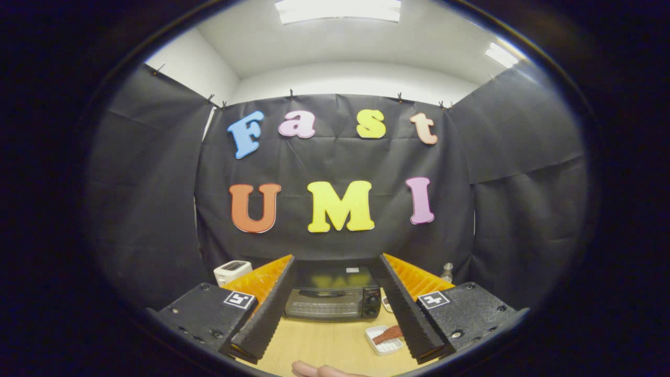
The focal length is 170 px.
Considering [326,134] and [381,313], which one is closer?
[381,313]

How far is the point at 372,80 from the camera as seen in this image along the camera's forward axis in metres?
1.142

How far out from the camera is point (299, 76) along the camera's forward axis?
1.157 meters

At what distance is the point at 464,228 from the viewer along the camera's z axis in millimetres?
843

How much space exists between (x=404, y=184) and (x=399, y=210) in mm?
179

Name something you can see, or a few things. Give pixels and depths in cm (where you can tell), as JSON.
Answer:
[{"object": "small clear bottle", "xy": [447, 272]}, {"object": "small white tray", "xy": [383, 339]}, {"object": "wooden table", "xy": [319, 343]}, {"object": "white appliance", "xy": [232, 272], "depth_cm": 54.8}, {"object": "black toaster oven", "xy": [332, 297]}]

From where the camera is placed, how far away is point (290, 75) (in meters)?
1.172

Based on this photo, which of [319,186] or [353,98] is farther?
[353,98]

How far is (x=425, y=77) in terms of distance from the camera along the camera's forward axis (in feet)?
3.874

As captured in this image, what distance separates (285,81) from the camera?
114.2 centimetres

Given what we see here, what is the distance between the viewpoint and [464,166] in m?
0.918

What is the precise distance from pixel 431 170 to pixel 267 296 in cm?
106.6

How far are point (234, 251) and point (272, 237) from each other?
0.888 feet

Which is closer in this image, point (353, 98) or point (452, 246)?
point (452, 246)

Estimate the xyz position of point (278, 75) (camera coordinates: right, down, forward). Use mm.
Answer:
(-614, -1329, 1191)

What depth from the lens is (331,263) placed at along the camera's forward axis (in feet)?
2.607

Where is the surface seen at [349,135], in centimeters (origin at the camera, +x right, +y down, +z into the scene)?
(6.2, -38.8, 97.0)

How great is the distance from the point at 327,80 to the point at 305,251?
1.476 m
